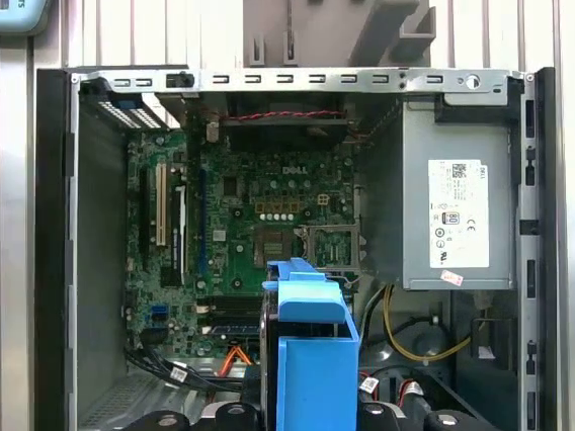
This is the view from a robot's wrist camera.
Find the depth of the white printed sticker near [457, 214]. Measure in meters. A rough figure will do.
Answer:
It's roughly 0.29 m from the lens.
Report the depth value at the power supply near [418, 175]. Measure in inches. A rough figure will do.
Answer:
About 12 in.
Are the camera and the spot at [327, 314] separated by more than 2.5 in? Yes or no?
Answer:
yes
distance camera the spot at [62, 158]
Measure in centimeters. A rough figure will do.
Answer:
27 cm or so.
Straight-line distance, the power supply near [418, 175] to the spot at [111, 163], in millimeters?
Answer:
Close to 291 mm.
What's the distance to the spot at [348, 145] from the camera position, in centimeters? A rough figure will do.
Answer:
Its depth is about 44 cm.
